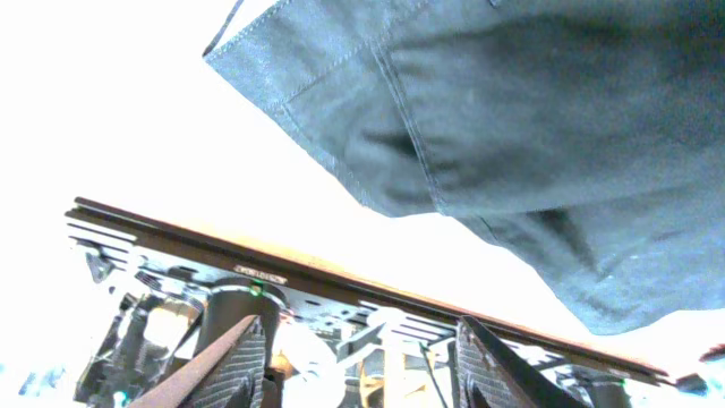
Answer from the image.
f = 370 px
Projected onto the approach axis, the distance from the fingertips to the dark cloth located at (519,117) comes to 12.8cm.
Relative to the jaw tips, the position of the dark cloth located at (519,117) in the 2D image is higher.
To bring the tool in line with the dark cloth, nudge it right.
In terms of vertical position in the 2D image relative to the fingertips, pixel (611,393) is further down.
